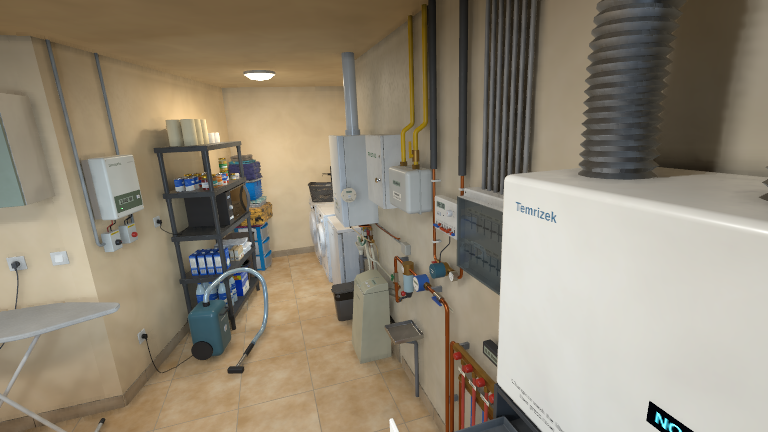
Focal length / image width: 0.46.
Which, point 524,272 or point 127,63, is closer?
point 524,272

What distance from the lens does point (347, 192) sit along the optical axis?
111.44 inches

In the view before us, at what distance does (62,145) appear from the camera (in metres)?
2.127

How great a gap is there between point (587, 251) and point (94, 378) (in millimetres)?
3099

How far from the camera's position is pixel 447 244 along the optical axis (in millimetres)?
1841

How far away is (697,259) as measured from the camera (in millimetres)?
439

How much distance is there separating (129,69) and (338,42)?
5.543 ft

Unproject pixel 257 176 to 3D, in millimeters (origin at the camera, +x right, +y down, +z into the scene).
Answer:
(-1623, -507, 4666)

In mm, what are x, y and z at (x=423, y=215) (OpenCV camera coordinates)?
(227, -3, 2092)

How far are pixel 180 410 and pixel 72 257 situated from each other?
1.217m

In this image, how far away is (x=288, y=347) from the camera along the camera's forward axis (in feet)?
10.270

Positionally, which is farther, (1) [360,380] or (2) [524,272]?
(1) [360,380]

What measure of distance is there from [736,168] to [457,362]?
1.510 metres

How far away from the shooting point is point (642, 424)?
0.534 meters

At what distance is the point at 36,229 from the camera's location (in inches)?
84.85

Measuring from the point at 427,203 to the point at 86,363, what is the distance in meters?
2.474

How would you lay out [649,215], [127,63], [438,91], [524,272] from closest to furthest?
[649,215] → [524,272] → [438,91] → [127,63]

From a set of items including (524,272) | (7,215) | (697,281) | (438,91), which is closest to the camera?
(697,281)

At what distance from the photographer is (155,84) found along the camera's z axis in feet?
10.308

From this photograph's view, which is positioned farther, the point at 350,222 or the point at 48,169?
the point at 350,222

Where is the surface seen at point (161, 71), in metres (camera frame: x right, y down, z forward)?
(-1.989, -1.291, 3.250)

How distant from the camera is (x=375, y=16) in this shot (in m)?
1.889

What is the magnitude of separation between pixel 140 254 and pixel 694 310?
326.3 centimetres
